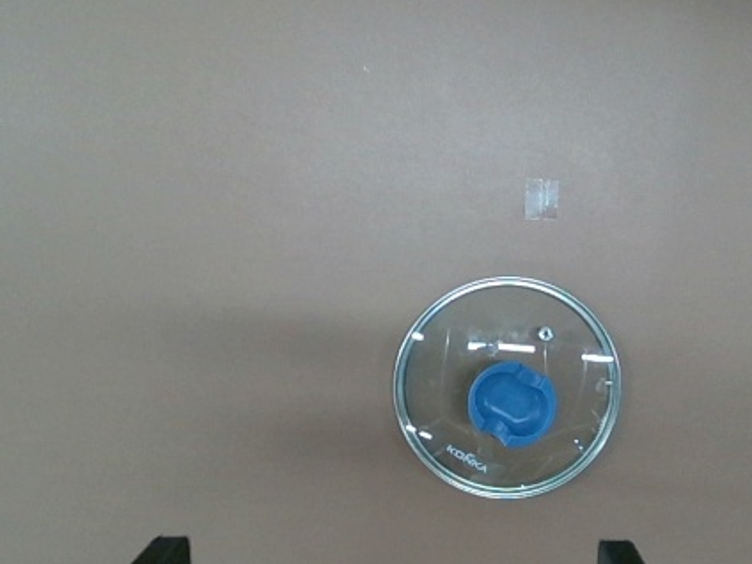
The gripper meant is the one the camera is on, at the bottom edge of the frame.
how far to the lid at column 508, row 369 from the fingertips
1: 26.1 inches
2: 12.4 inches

2

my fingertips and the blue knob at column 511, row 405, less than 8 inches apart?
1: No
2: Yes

1

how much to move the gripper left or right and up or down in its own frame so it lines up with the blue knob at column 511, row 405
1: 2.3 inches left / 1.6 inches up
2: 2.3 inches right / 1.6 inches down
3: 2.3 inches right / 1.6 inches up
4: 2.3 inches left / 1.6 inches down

2

